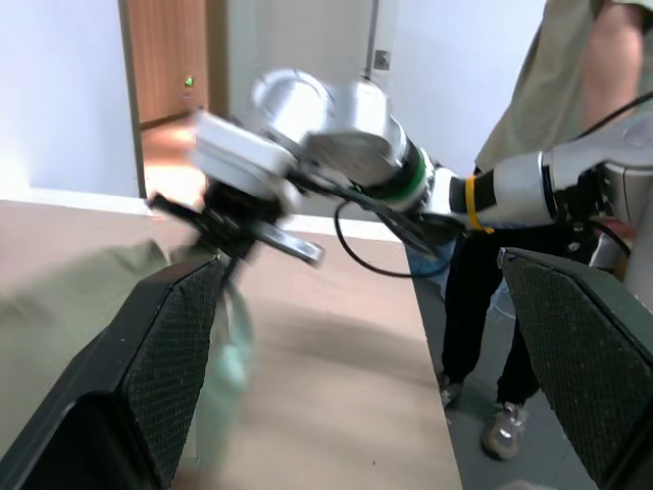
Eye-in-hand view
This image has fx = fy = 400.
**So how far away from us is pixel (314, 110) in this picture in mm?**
289

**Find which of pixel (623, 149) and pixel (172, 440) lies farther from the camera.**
pixel (623, 149)

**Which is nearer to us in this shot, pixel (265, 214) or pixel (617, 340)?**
pixel (617, 340)

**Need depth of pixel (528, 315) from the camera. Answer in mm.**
93

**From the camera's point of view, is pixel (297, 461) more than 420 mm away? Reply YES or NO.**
NO

